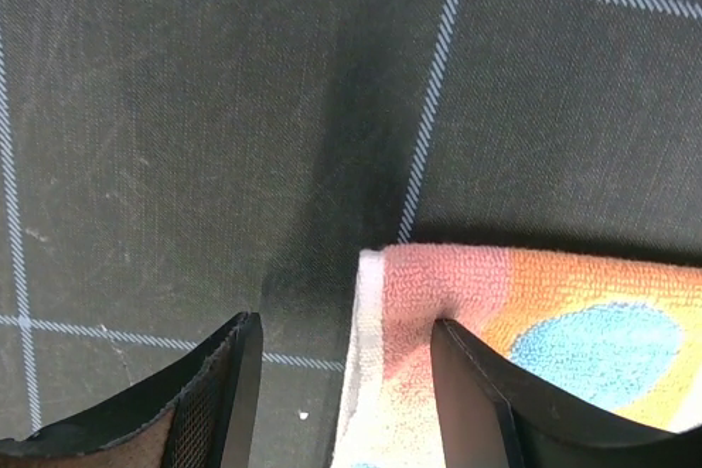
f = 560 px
> In order to align with the towel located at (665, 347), should the arm translate left or right? Format: JSON
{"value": "right"}
